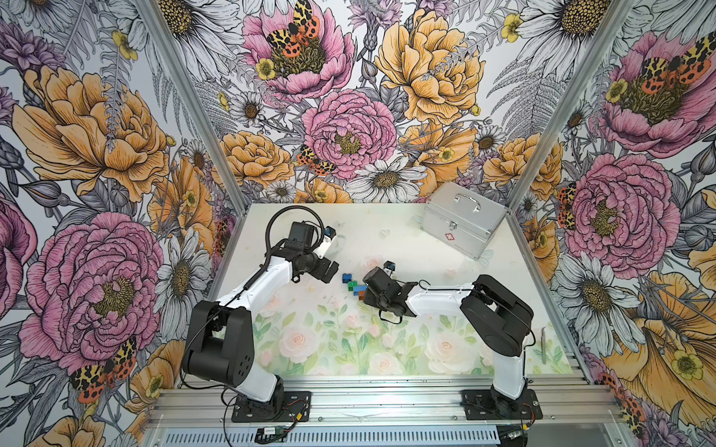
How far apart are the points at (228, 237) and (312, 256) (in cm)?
58.6
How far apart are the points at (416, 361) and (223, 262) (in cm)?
80.8
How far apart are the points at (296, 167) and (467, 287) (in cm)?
82.3
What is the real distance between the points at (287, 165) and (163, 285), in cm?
58.1
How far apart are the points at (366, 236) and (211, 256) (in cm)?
58.4
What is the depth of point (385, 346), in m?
0.861
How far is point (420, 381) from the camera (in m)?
0.824
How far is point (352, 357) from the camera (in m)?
0.841
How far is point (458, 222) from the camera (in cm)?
100.9
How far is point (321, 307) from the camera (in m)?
0.940
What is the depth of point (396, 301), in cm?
70.3
